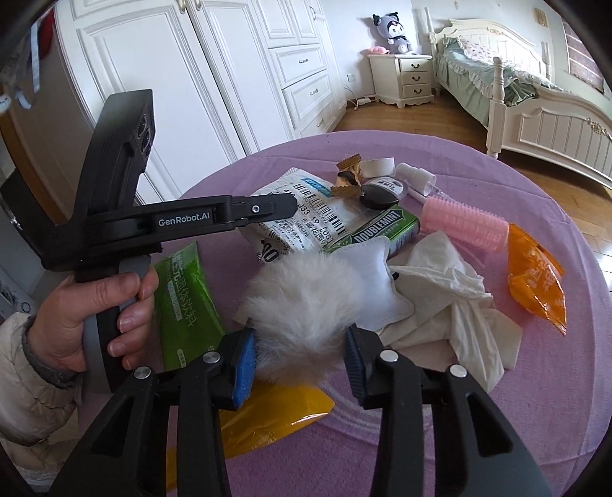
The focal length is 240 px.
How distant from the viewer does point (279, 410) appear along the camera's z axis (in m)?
0.100

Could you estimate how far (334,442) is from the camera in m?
0.098

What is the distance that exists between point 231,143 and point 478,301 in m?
0.829

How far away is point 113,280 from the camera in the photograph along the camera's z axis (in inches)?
3.92

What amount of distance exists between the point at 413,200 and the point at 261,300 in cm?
16.9

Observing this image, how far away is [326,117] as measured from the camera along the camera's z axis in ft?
5.053

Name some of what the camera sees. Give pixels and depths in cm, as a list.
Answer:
- white fluffy ball [302, 306]: 10.4 cm
- pink roller [465, 225]: 14.0 cm

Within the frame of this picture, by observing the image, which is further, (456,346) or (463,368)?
(456,346)

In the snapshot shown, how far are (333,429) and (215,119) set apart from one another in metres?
0.820

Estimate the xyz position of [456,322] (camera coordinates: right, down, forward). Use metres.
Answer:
(0.090, 0.039, 0.109)

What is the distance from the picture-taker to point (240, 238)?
0.222 meters

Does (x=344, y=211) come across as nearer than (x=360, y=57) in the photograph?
Yes

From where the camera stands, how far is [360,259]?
0.432ft

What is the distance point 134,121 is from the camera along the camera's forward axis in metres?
0.096

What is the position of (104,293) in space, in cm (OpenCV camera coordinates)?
(-10.8, 2.1, 9.5)

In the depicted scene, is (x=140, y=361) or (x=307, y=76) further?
(x=307, y=76)

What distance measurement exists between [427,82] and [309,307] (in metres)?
2.840

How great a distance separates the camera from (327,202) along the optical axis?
19.1cm
